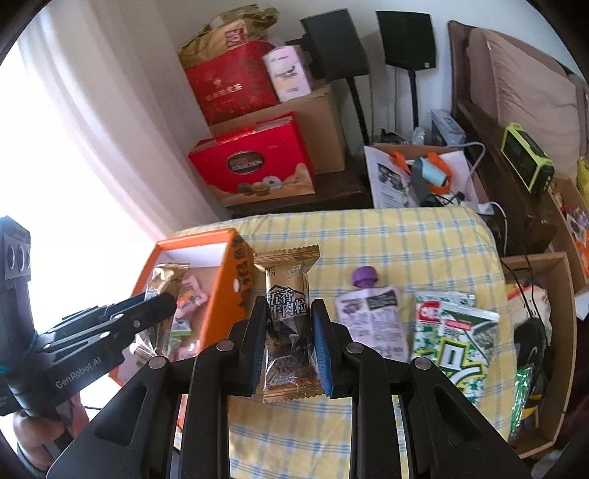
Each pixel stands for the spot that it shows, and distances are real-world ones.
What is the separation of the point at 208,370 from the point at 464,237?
333mm

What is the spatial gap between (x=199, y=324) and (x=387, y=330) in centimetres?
25.3

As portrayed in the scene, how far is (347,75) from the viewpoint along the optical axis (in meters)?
0.52

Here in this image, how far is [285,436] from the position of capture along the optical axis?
18.0 cm

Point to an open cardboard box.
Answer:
[552, 332]

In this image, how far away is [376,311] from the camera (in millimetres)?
219

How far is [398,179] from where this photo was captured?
57.8 cm

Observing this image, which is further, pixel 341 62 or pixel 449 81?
pixel 449 81

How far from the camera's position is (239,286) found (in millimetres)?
274

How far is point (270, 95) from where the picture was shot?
536 millimetres

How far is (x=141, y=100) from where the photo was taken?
35.1 centimetres

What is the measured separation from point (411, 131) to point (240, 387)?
3.473 ft

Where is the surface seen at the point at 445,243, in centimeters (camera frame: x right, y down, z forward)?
(21.4, -0.1, 25.5)

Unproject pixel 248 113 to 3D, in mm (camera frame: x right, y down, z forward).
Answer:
(-117, -378, 568)

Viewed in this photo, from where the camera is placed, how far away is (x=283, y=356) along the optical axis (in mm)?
101

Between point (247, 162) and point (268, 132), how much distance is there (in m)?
0.12

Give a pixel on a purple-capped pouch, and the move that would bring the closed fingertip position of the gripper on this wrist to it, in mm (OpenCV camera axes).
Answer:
[367,317], offset (81, 39, 89)

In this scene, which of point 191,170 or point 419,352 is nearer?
point 419,352

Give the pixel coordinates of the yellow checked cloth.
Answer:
(404, 240)

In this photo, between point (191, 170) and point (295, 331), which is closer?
point (295, 331)
